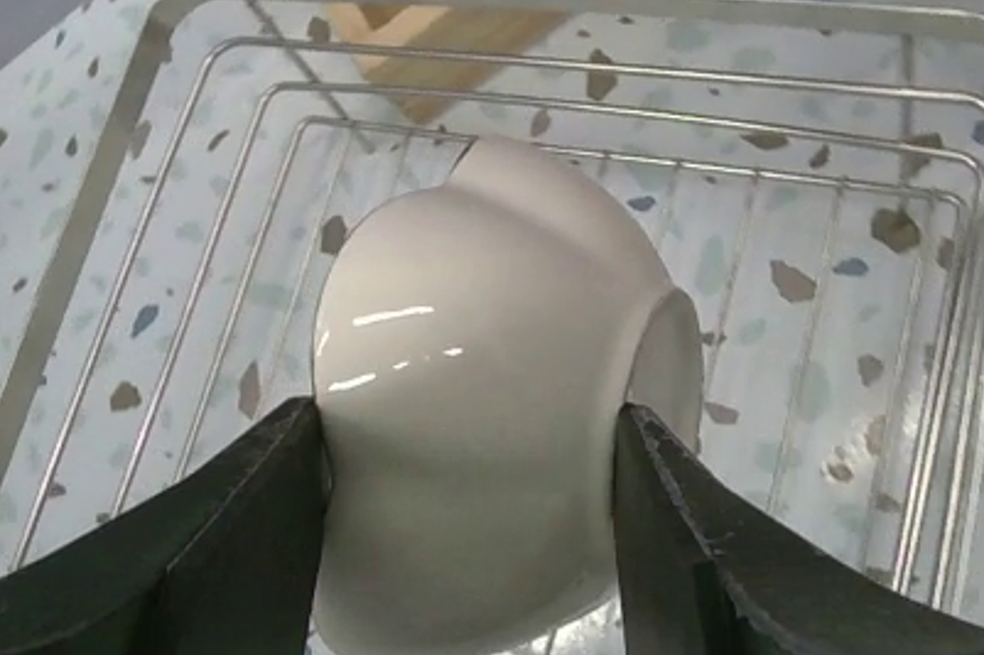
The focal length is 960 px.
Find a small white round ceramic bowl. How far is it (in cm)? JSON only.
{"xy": [494, 312], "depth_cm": 13.8}
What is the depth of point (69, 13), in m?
0.56
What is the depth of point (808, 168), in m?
0.36
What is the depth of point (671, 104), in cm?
39.4
